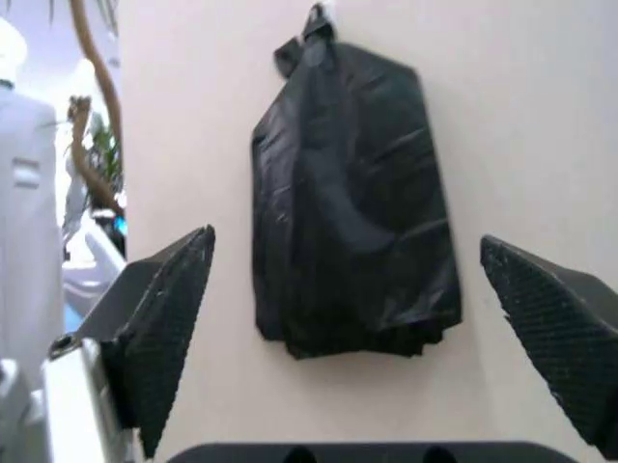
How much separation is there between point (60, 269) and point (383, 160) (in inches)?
51.86

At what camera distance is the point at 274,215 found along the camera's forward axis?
0.530 m

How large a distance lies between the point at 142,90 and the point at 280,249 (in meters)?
0.521

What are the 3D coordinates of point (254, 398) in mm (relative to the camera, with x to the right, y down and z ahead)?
(-98, 239, 604)

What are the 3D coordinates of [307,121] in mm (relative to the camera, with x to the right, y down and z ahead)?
(3, -134, 502)

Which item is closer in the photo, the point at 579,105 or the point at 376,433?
the point at 579,105

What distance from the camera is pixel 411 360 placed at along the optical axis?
47.9cm

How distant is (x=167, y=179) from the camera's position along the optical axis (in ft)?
2.378

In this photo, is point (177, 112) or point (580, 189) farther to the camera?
point (177, 112)

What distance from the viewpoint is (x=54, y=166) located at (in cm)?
120.7

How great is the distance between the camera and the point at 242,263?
2.044 feet

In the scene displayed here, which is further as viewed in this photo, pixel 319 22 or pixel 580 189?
pixel 319 22

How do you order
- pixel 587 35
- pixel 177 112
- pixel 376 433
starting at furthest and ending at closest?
pixel 177 112, pixel 376 433, pixel 587 35

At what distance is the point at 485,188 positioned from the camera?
43.7 centimetres

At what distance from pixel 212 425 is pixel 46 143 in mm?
1105

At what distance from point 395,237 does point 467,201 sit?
0.116 m

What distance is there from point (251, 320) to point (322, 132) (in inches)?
11.88

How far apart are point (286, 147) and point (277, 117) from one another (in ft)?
0.175

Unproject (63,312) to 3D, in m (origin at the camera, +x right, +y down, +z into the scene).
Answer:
(-0.937, 0.229, 1.208)

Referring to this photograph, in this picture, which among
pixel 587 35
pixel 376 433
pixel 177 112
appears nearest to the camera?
pixel 587 35

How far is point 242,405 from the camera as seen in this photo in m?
0.615

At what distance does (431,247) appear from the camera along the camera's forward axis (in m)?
0.407

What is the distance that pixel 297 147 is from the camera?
19.74 inches
